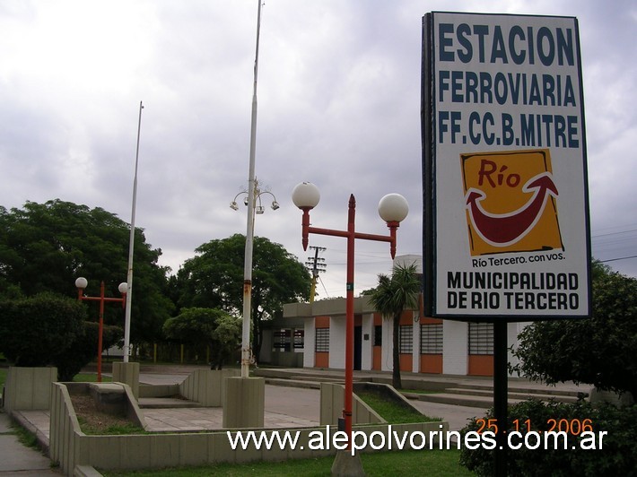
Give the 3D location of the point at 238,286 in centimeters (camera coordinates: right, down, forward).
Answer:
(-650, 389, 5641)

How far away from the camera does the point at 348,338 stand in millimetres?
9398

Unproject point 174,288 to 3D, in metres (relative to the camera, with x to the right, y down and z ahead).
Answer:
(-12.49, 4.32, 60.47)

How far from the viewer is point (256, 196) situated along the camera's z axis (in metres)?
15.0

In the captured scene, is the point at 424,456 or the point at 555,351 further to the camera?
the point at 424,456

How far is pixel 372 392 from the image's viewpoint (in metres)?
15.4

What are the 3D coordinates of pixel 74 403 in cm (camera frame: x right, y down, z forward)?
(-441, 300, 1261)

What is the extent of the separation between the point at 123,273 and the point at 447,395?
25393mm

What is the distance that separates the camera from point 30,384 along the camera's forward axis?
18.3 meters

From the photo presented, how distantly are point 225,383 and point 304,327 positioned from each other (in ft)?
125

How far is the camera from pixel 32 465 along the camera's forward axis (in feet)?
35.2

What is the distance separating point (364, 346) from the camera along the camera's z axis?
43.6m

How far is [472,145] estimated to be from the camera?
5.17 m

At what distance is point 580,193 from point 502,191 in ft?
2.05

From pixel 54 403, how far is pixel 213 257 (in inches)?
1835

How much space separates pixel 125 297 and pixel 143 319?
63.9ft

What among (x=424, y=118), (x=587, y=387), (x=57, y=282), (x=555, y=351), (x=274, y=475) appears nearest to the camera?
(x=424, y=118)

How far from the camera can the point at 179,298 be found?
58.2 metres

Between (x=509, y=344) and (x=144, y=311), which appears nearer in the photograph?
(x=509, y=344)

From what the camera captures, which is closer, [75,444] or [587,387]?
[75,444]

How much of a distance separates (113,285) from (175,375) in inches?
286

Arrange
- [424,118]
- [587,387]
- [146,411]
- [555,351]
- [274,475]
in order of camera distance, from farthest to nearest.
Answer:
[587,387]
[146,411]
[274,475]
[555,351]
[424,118]

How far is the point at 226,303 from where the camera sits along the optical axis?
57438mm
